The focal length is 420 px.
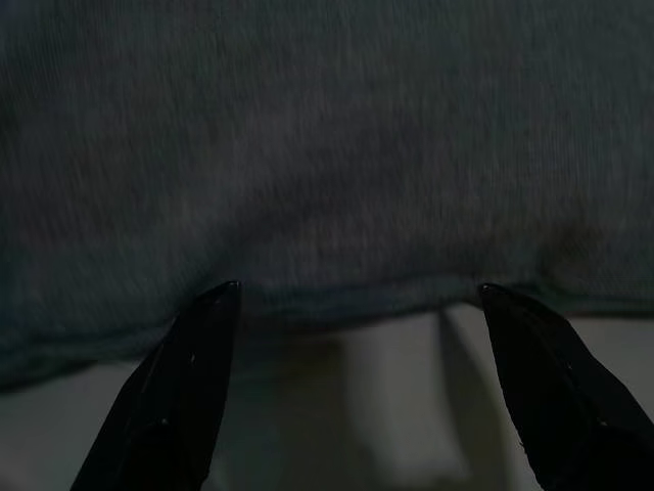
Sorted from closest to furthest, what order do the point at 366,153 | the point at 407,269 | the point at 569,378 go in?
the point at 569,378, the point at 366,153, the point at 407,269

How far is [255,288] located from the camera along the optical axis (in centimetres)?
11.1

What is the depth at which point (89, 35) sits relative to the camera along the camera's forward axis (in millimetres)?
100

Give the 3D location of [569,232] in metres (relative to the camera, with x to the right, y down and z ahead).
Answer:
(0.064, -0.002, 0.106)

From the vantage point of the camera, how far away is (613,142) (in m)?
0.095

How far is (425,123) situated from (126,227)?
73 mm

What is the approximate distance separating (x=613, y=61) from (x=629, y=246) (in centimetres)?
4.5

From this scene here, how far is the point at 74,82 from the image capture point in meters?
0.102

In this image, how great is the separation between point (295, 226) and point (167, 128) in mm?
38

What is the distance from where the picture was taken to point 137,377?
75 millimetres

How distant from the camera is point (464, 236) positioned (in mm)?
111

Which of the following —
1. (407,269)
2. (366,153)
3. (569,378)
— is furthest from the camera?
(407,269)

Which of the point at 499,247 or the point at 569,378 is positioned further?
the point at 499,247

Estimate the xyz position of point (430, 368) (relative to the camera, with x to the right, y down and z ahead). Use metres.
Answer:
(0.032, 0.039, 0.124)

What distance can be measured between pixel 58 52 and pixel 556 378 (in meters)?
0.132

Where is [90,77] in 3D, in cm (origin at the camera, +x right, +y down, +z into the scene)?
(-5.8, -4.0, 10.2)

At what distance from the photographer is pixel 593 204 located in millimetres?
99

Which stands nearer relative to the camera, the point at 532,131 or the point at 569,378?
the point at 569,378

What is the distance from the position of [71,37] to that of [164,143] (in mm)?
37

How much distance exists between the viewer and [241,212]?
0.096 meters

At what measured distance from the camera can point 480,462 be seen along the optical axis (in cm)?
12.0

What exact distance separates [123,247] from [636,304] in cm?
13.3
